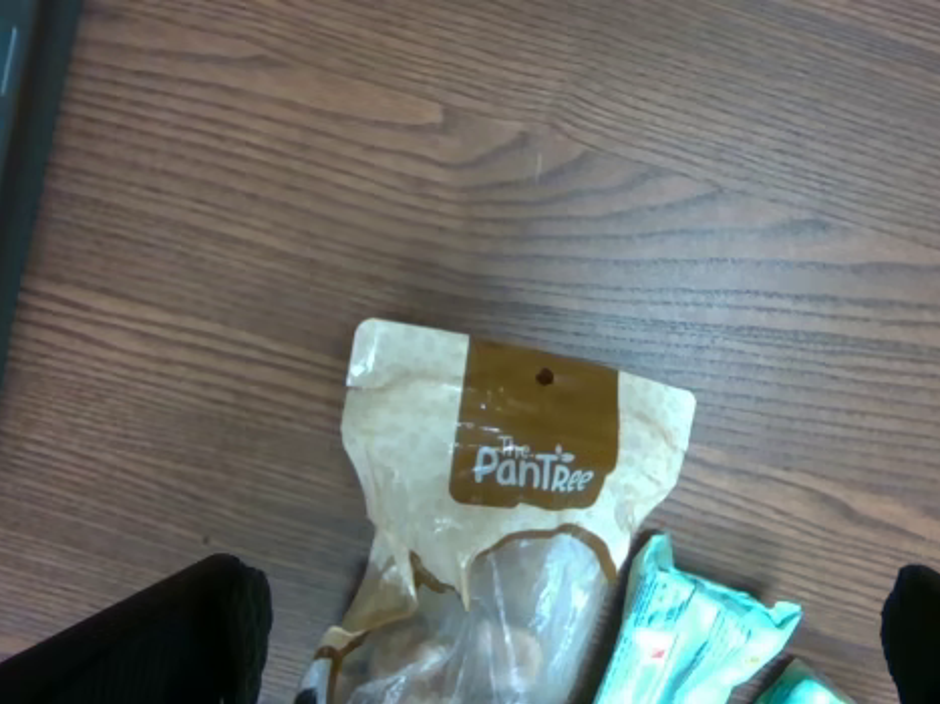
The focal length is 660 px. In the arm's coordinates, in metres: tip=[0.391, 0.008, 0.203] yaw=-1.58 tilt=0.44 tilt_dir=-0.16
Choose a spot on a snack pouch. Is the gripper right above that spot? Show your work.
Snack pouch: at (516, 443)
Spot straight below the gripper: (537, 443)
Offset right in the image ≈ -0.008 m
Offset up in the image ≈ 0.000 m
Image right, in the arm's axes = (cos(yaw), sin(yaw)) = (cos(-1.58), sin(-1.58)) = (-0.009, -1.000)
Image up, in the arm's axes = (-sin(yaw), cos(yaw)) = (1.000, -0.009)
Move = offset right × image right + offset up × image up = -0.008 × (-0.009, -1.000) + 0.000 × (1.000, -0.009) = (0.000, 0.008) m
New position = tip + move = (0.391, 0.008) + (0.000, 0.008) = (0.391, 0.016) m
Distance to move = √(0.000² + 0.008²) = 0.008 m
Lined up (within 0.02 m)? 0.008 < 0.02, so yes
